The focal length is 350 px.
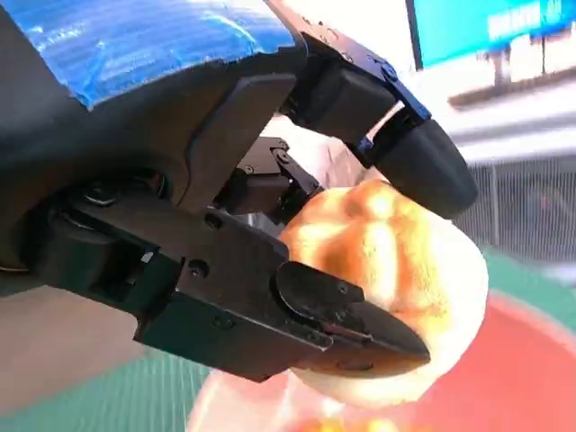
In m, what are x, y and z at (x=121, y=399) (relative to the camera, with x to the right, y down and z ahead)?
(-0.173, 0.189, 0.364)

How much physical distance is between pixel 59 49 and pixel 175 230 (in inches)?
1.31

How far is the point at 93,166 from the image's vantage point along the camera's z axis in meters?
0.057

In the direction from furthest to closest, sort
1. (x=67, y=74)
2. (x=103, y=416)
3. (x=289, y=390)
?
(x=103, y=416), (x=289, y=390), (x=67, y=74)

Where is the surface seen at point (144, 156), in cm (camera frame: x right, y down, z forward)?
(-2.5, -1.1, 6.2)

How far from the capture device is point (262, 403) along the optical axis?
9.07 inches

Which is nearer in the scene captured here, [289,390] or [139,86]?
[139,86]

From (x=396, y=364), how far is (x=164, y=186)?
0.074 m

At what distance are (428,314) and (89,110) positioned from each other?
10.3 centimetres

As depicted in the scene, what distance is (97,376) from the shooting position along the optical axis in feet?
1.329

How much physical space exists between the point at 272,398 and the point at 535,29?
0.916m

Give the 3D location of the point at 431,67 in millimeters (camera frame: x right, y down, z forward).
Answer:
(343, -357, 831)

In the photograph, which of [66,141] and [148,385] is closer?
[66,141]

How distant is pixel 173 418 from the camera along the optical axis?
326 millimetres

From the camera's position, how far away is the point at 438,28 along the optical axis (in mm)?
793

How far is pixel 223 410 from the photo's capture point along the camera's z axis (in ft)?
0.675

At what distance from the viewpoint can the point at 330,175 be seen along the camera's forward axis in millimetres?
1623

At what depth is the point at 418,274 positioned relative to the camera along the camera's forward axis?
109 mm

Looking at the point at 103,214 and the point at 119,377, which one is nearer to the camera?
the point at 103,214

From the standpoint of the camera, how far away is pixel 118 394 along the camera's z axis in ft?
1.222

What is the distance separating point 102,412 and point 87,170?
15.41 inches

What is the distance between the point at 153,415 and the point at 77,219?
1.143 feet

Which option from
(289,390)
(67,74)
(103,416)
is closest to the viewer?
(67,74)
